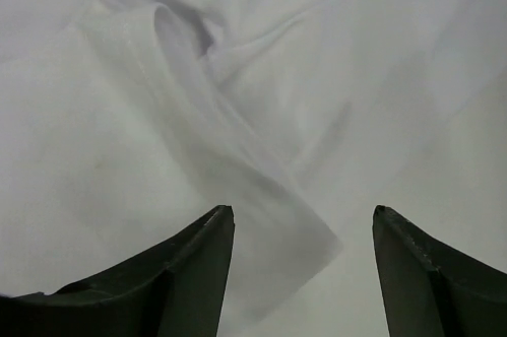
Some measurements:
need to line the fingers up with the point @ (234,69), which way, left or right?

The point @ (234,69) is positioned to the gripper's left.

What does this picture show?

Two black gripper fingers reach in from the bottom edge over a piece of pale, folded fabric lying on a light surface.

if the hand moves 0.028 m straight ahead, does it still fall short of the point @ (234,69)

Yes

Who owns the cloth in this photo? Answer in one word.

Unknown

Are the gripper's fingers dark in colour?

Yes, they're black.

